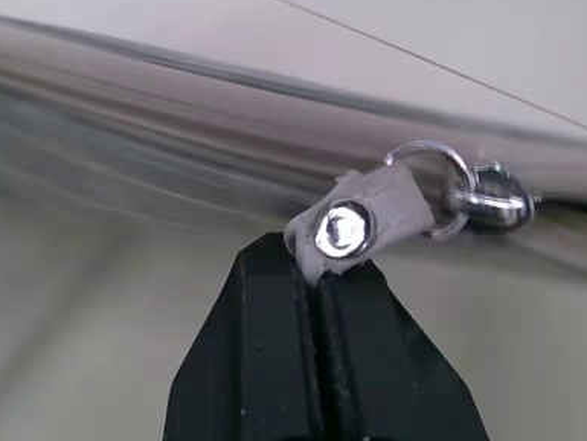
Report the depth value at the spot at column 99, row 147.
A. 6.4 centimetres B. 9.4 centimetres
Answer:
B
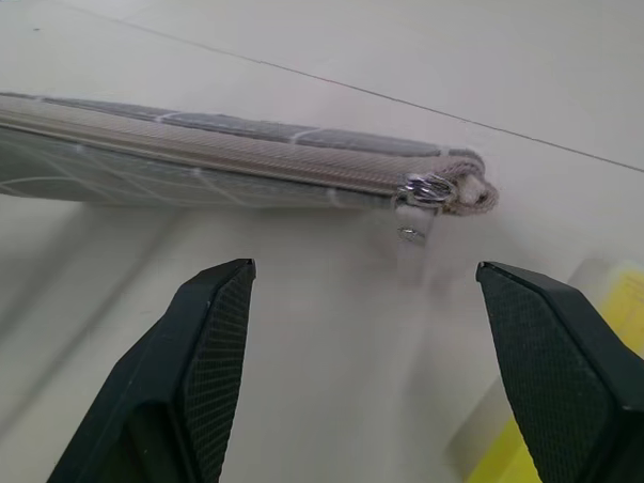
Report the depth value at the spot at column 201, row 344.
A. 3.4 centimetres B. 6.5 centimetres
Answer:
B
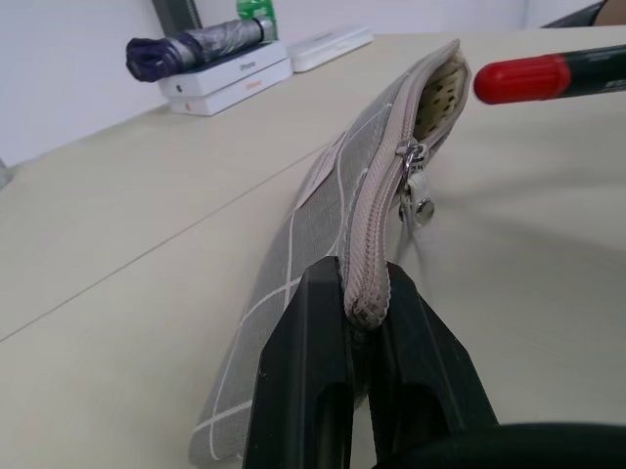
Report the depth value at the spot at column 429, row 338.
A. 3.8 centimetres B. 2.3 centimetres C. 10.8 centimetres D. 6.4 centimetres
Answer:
D
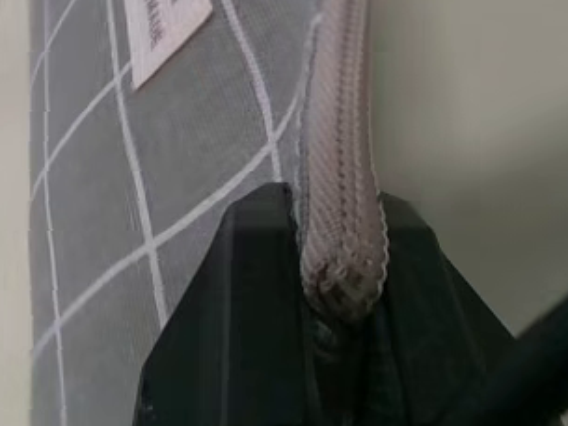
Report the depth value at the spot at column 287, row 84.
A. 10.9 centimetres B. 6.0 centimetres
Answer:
A
